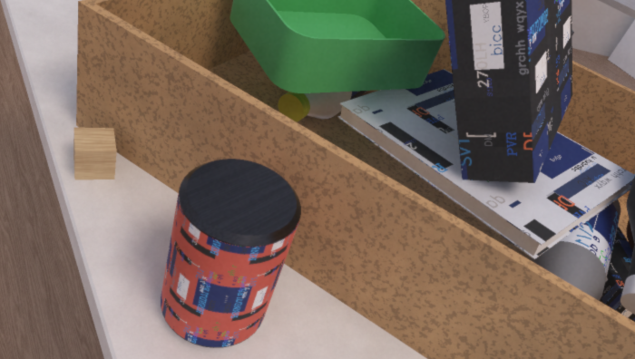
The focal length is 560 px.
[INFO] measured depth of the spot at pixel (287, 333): 16 in
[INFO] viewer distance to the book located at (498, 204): 17 in
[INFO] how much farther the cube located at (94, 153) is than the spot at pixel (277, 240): 5 in
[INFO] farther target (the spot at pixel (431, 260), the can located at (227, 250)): The spot at pixel (431, 260)
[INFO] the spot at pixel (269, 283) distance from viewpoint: 14 in
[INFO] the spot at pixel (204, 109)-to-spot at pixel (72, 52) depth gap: 7 in
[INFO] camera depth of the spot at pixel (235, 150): 17 in
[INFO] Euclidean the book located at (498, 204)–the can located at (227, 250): 9 in
